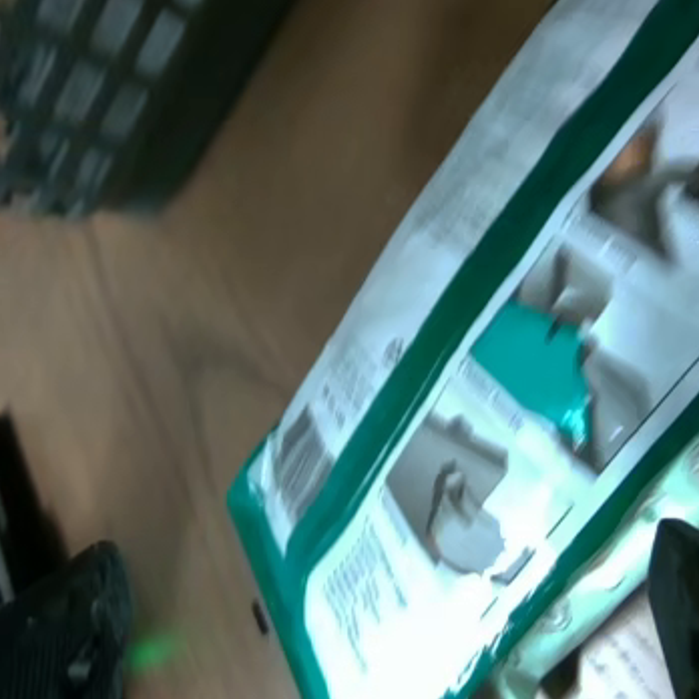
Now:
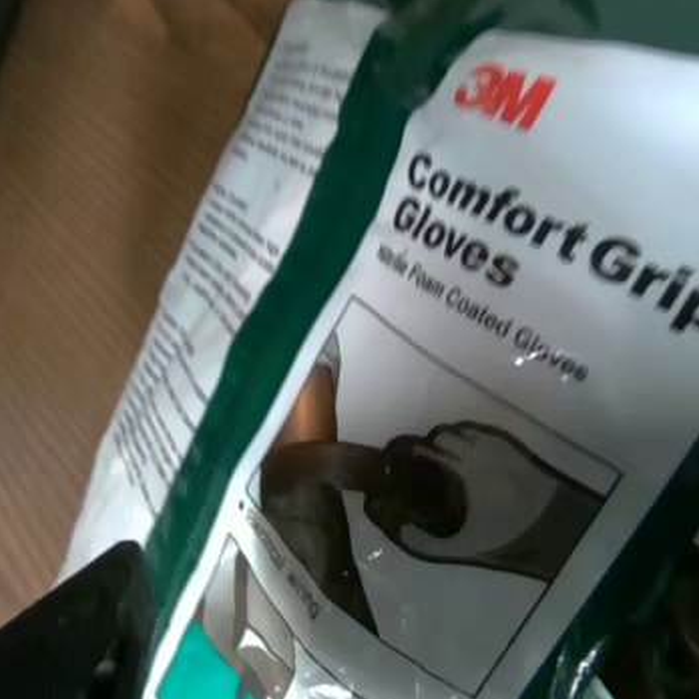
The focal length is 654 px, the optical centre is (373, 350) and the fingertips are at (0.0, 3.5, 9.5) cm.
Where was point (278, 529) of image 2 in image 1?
[606, 218]
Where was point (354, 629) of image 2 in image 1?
[664, 265]
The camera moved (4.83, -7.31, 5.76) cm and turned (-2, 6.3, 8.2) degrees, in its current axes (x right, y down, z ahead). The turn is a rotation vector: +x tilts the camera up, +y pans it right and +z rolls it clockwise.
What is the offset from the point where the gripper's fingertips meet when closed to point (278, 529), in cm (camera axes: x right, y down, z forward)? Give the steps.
Same point in image 1: (606, 218)
Lens distortion: small
Without the rotation = (606, 218) rotated by (2, -6.3, -8.2) degrees = (507, 172)
Shift in y = 172 - 529 = -357 px
Pixels from centre = 172 - 350 = -178 px
Depth = (focal length * move down - pixels from centre * move ahead) / shift = (654 * (-7.31) - (-178) * 5.76) / (-357) = (-4780.74 - (-1025.28)) / (-357) = -3755.46 / (-357) = 10.5 cm
Right of the camera = (x - centre x) * depth / focal length = (278 - 373) * 10.5 / 654 = -1.5 cm
Down from the camera = (y - centre y) * depth / focal length = (529 - 350) * 10.5 / 654 = 2.9 cm
Offset = (right, down, depth) - fingertips = (-1.5, 2.9, 10.5) - (0.0, 3.5, 9.5) = (-1.5, -0.6, 1.0) cm
Between the fingers? maybe
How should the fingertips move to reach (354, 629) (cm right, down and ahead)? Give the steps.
Same point in image 1: (664, 265)
Lens distortion: small
Without the rotation = (664, 265) rotated by (2, -6.3, -8.2) degrees = (567, 211)
Shift in y = 211 - 629 = -418 px
Pixels from centre = 211 - 350 = -139 px
Depth = (focal length * move down - pixels from centre * move ahead) / shift = (654 * (-7.31) - (-139) * 5.76) / (-418) = (-4780.74 - (-800.64)) / (-418) = -3980.1 / (-418) = 9.5 cm
Right of the camera = (x - centre x) * depth / focal length = (354 - 373) * 9.5 / 654 = -0.3 cm
Down from the camera = (y - centre y) * depth / focal length = (629 - 350) * 9.5 / 654 = 4.1 cm
Offset = (right, down, depth) - fingertips = (-0.3, 4.1, 9.5) - (0.0, 3.5, 9.5) = (-0.3, 0.6, 0.0) cm
Between the fingers? yes
